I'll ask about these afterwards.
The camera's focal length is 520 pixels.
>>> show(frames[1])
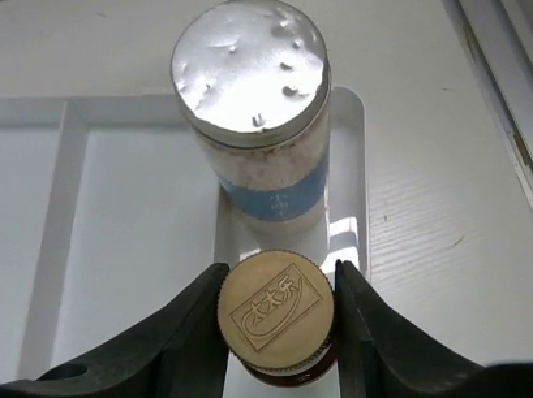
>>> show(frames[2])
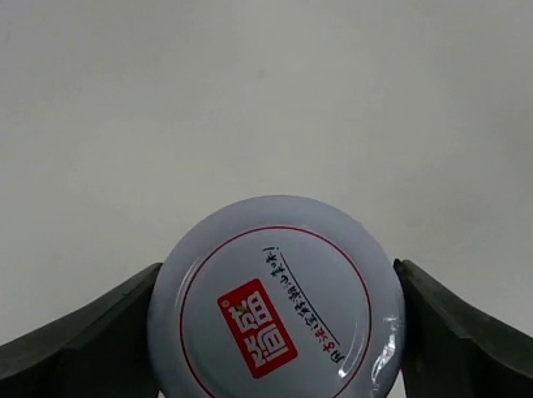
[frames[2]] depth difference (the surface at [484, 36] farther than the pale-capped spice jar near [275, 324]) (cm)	22.7
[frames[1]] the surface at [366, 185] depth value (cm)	31.1
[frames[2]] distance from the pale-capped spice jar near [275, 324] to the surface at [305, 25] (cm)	30.2
